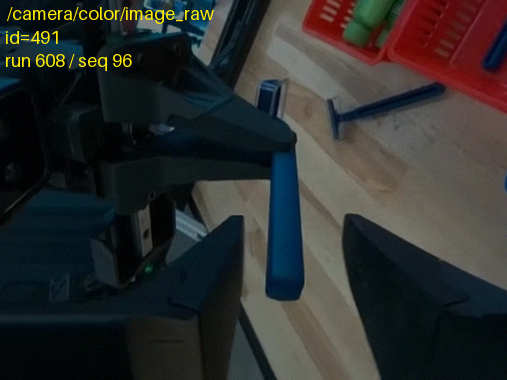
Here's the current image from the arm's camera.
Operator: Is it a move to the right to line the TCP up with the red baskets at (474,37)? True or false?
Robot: True.
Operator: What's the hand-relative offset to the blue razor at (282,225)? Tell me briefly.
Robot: 0.6 cm to the left, 0.3 cm up and 0.1 cm forward, relative to the hand.
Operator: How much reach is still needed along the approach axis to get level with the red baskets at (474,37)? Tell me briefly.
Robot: Estimated 19.2 cm.
